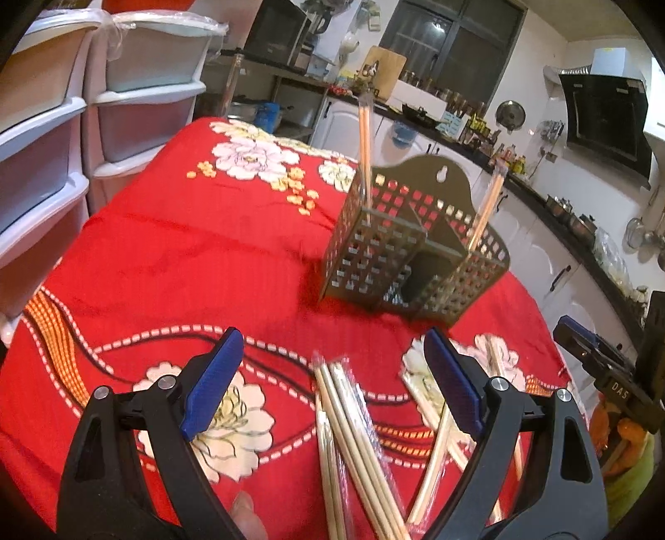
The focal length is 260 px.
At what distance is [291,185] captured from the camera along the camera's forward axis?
401mm

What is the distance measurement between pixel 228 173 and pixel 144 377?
1.085 feet

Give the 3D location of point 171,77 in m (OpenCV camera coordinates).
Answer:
(-0.372, -0.436, 0.384)

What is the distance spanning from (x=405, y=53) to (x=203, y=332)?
2.622 meters

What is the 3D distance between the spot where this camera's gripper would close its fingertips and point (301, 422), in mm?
82

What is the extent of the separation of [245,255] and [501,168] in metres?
0.317

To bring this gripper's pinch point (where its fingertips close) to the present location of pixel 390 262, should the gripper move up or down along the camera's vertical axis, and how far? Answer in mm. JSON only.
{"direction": "up", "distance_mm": 37}

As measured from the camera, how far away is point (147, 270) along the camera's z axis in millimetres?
191

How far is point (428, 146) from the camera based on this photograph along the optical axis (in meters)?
1.559

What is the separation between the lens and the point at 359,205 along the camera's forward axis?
189 millimetres

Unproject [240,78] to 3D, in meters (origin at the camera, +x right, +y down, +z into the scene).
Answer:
(-0.495, -1.018, 1.059)

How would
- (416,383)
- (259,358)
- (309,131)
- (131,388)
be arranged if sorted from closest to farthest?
(131,388)
(259,358)
(416,383)
(309,131)

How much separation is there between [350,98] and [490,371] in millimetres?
1767

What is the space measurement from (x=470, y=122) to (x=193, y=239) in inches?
93.77

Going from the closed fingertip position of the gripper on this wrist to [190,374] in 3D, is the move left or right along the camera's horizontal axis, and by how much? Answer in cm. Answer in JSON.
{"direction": "left", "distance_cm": 4.9}

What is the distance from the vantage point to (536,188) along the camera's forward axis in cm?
150.9

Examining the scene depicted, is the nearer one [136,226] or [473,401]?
[473,401]

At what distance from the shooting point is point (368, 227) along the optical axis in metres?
0.202

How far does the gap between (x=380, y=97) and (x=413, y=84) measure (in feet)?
1.146

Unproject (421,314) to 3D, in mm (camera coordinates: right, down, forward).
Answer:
(101, 55, 273)

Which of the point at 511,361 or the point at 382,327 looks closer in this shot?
the point at 382,327

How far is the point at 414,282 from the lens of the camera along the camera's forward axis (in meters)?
0.246

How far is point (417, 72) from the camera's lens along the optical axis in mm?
1742

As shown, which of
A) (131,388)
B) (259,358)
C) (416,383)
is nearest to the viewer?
(131,388)

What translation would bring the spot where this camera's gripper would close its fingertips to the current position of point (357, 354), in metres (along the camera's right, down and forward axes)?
(0.023, 0.043, 0.083)

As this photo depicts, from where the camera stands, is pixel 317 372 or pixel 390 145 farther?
pixel 390 145

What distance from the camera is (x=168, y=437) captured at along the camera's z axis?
46 millimetres
